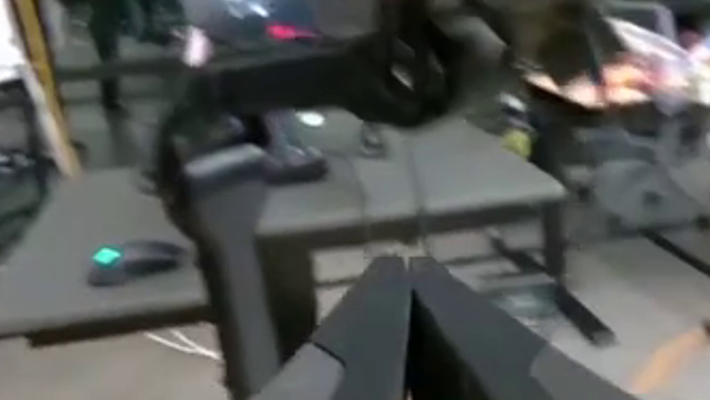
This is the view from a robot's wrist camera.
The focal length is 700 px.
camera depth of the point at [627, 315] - 96.2 in.
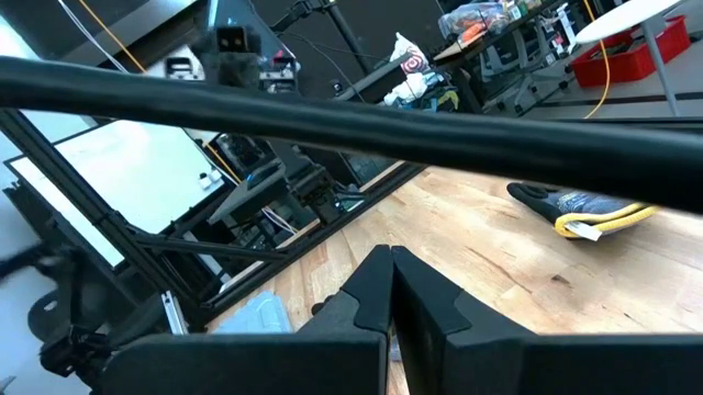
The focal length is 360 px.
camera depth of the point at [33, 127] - 25.4 in.
